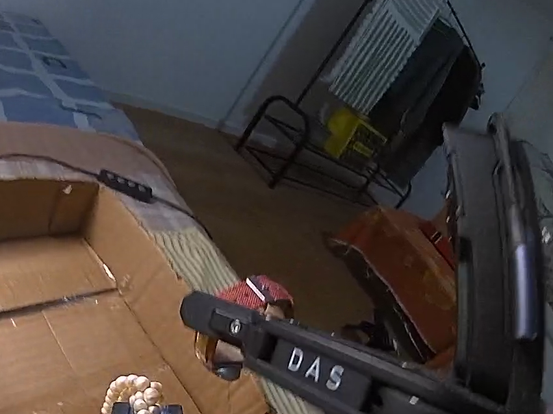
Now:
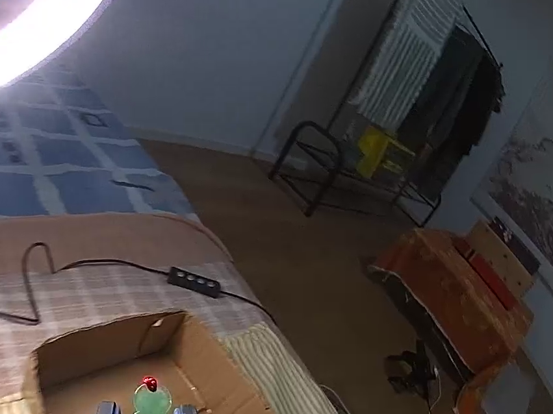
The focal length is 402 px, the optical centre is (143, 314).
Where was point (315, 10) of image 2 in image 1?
out of view
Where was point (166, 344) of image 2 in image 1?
[81, 224]
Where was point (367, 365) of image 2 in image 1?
[322, 330]
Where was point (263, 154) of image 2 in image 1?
[231, 128]
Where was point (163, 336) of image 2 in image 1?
[76, 212]
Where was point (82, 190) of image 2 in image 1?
[28, 109]
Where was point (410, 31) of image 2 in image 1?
[389, 17]
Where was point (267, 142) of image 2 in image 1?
[235, 117]
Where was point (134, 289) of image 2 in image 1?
hidden
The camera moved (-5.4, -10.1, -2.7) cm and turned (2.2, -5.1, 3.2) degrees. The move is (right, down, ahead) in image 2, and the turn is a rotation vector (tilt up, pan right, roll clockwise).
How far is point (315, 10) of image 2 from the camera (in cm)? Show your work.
Same point in image 1: out of view, so can't triangulate
Depth by eye ≈ 142.6 cm
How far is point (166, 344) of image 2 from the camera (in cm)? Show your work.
Same point in image 1: (81, 224)
Lens distortion: small
Corrected for the turn = (81, 224) rotated by (-2.2, 5.1, -3.2) degrees = (113, 243)
Disparity in y = 243 - 344 = -101 px
Pixels from centre = 243 - 314 = -71 px
Depth = (focal length · move down - pixels from centre · move ahead) / disparity = (402 · (-10.1) - (-71) · (-2.7)) / (-101) = (-4060.2 - 191.7) / (-101) = -4251.9 / (-101) = 42.1 cm
